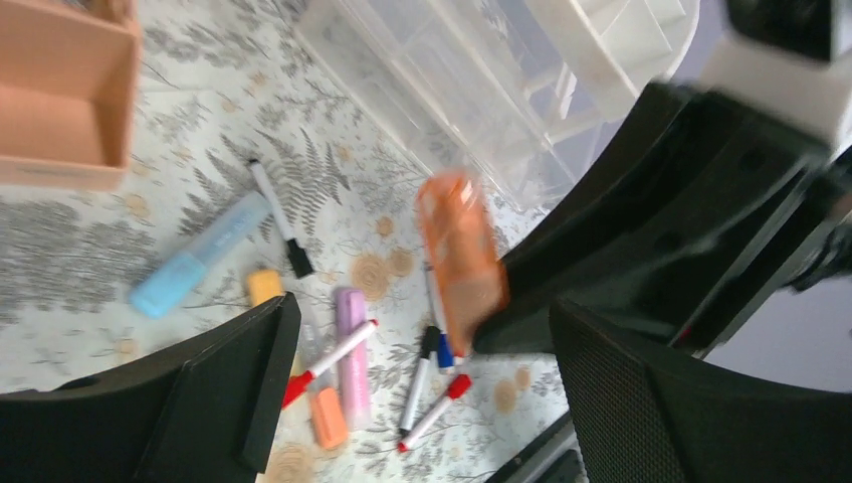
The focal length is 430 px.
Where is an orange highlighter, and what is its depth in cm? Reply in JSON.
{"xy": [456, 230], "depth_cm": 13.7}
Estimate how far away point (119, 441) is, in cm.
6.3
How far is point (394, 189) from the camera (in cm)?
45.2
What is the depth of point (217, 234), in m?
0.309
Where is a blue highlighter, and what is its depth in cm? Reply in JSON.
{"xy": [161, 292], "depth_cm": 27.5}
